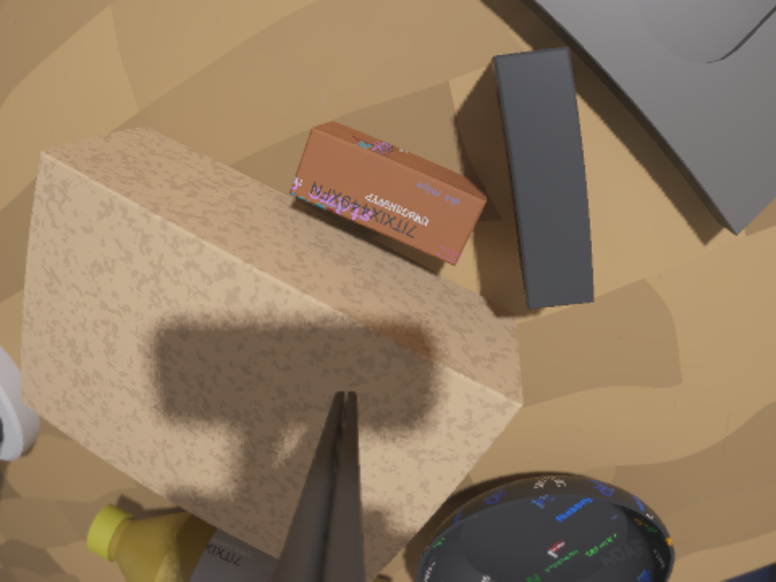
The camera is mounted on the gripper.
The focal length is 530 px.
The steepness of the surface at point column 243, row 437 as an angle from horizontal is 0°.
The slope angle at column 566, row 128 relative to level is 0°.
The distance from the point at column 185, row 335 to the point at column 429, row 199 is 8.1cm.
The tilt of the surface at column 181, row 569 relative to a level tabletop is 61°.
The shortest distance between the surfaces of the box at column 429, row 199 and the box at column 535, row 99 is 0.8cm.
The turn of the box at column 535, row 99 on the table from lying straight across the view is 79°.
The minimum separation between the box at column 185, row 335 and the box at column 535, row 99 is 1.7cm.
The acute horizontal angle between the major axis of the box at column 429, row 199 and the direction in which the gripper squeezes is 23°.
